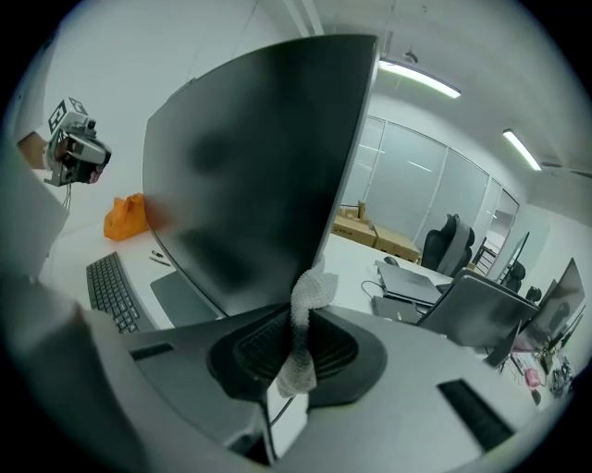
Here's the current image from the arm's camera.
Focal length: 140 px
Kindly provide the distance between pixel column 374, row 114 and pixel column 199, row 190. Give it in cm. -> 295.8 cm.
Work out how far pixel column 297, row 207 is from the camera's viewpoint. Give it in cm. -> 8.1 cm.
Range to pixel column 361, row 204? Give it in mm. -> 2201 mm.
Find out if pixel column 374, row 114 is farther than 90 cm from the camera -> Yes.
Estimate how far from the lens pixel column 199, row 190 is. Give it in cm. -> 11.9 cm.
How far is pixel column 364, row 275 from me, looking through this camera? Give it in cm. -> 61.1 cm.
